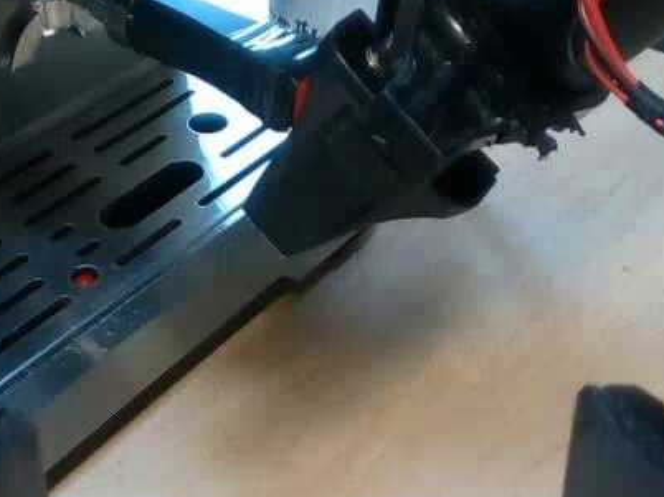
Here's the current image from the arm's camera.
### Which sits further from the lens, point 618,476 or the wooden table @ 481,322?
The wooden table @ 481,322

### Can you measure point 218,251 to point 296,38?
Approximately 117 mm

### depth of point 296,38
Approximately 319 mm

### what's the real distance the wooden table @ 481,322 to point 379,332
Approximately 48 mm

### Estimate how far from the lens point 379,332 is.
Approximately 452 mm

